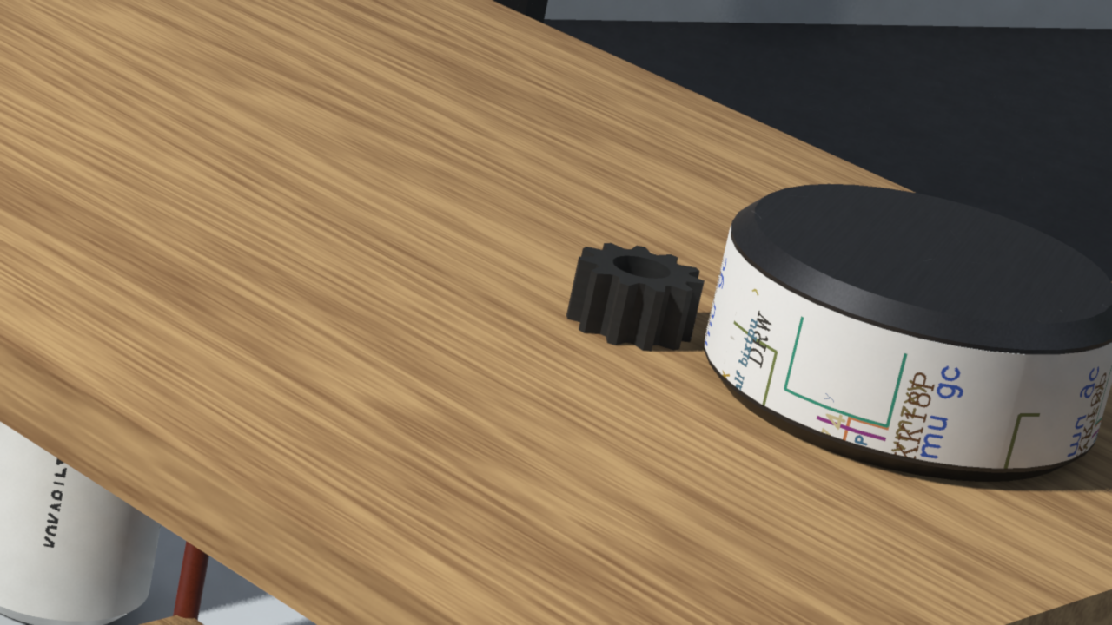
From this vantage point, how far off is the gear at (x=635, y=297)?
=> 71.1 centimetres
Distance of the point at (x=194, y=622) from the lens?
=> 107.1 centimetres
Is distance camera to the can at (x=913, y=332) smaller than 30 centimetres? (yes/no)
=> no
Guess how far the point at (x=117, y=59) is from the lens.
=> 83.0 centimetres
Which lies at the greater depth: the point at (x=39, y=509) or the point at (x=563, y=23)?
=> the point at (x=563, y=23)
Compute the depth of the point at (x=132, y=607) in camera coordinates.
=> 109.2 centimetres
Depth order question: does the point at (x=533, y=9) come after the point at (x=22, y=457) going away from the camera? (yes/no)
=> yes
